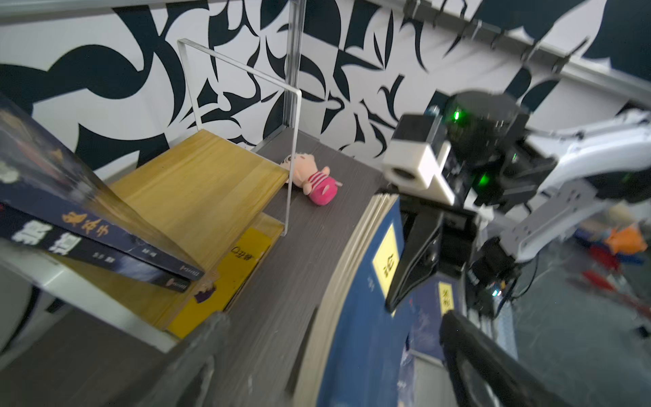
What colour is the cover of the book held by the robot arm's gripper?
Dark blue

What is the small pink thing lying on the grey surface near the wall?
It is a small doll or toy figure.

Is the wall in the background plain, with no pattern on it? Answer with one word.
No

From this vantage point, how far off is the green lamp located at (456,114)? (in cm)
22.1 cm

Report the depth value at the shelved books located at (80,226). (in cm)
13.3 cm

